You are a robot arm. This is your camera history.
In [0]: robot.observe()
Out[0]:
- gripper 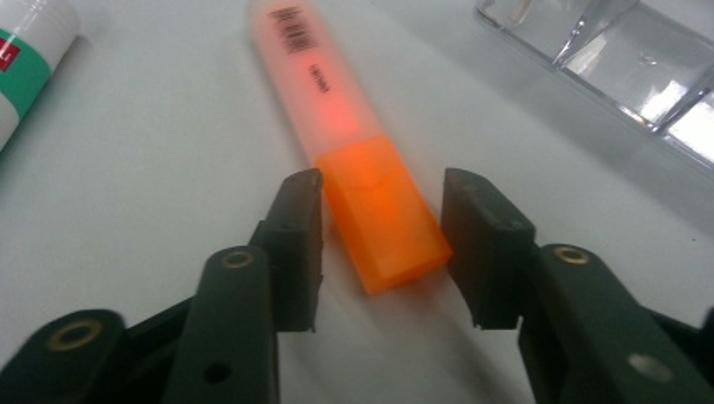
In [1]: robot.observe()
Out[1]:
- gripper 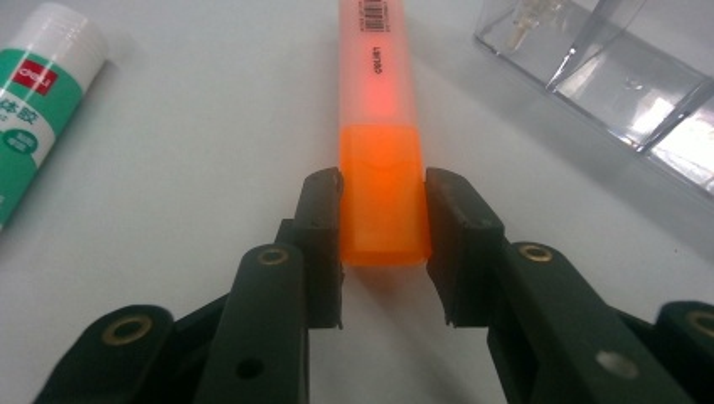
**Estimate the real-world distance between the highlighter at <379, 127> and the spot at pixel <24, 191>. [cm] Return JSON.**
{"answer_cm": 12}

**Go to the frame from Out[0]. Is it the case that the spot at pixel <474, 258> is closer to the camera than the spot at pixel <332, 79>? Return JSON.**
{"answer": true}

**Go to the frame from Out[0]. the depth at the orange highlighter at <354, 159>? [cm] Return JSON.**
{"answer_cm": 10}

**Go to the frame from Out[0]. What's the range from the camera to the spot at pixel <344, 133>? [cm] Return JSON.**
{"answer_cm": 10}

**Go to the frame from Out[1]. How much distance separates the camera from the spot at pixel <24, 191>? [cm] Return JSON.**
{"answer_cm": 12}

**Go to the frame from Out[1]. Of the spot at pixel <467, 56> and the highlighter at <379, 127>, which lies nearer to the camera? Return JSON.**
{"answer": "highlighter at <379, 127>"}

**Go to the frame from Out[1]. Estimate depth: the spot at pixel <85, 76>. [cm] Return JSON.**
{"answer_cm": 14}

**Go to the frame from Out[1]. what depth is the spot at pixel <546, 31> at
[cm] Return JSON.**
{"answer_cm": 14}

